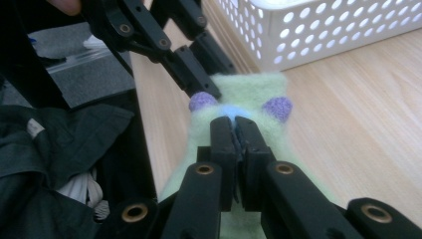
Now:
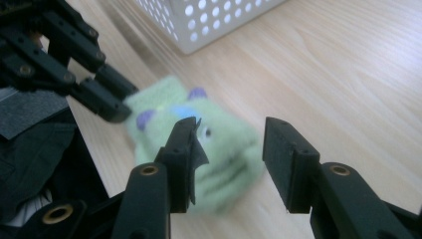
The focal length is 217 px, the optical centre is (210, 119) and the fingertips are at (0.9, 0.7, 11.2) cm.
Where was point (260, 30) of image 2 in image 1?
[348, 66]
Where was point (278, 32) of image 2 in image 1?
[369, 73]
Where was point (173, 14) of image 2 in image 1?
[268, 33]
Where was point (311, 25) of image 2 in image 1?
[412, 72]
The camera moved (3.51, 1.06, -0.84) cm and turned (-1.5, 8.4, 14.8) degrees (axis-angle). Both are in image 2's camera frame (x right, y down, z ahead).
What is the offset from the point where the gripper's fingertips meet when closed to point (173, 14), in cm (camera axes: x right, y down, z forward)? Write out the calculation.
Match in image 1: (268, 33)
Lens distortion: small
With the camera's turn undone = (268, 33) rotated by (1.5, -8.4, -14.8) degrees = (212, 20)
Disparity in x = 212 - 173 = 39 px
Pixels from centre = 212 - 210 = 2 px
Depth = (focal length * move right - pixels from centre * move ahead) / disparity = (217 * 3.51 - 2 * (-0.84)) / 39 = (761.67 - (-1.68)) / 39 = 763.35 / 39 = 19.6 cm
Right of the camera = (x - centre x) * depth / focal length = (173 - 210) * 19.6 / 217 = -3.3 cm
Down from the camera = (y - centre y) * depth / focal length = (14 - 119) * 19.6 / 217 = -9.5 cm
Offset = (right, down, depth) - fingertips = (-3.3, -9.5, 19.6) - (0.9, 0.7, 11.2) = (-4.2, -10.2, 8.4) cm
Is that point where the fingertips would close? no
